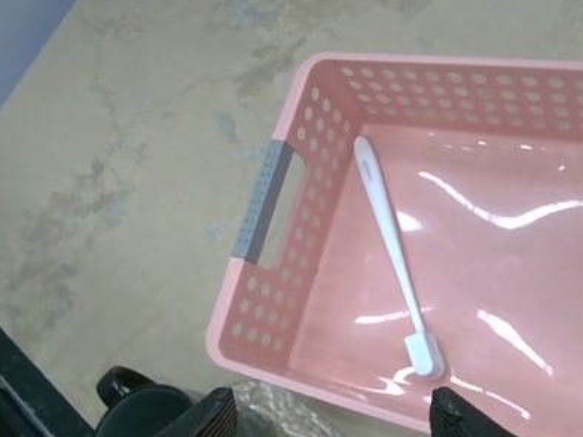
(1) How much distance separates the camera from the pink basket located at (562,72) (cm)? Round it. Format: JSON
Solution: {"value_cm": 34}
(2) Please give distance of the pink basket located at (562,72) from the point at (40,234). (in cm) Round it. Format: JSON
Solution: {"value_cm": 48}
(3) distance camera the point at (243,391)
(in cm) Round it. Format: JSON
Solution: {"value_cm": 46}
